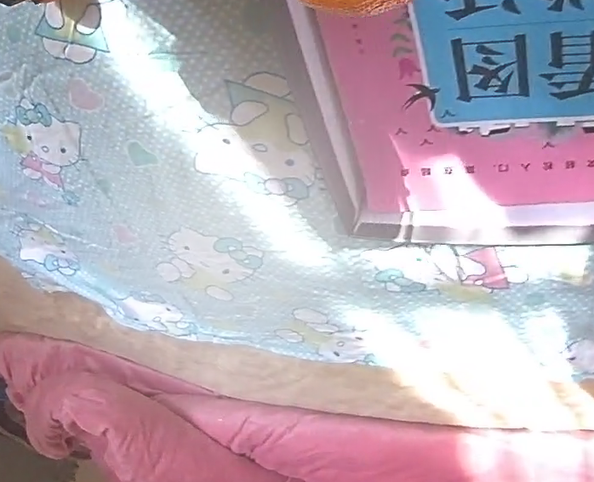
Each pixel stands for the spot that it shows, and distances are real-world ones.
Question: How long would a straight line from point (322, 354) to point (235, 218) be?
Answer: 0.214 m

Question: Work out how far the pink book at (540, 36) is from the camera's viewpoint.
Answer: 0.209 m

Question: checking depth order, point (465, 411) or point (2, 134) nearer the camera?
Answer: Point (2, 134)

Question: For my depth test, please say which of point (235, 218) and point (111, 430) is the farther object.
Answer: Point (111, 430)

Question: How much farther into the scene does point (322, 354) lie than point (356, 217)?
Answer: 0.239 m

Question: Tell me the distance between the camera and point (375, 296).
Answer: 0.442 m

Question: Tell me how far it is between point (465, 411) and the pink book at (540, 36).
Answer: 0.517 m

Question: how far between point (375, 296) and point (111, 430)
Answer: 0.471 m

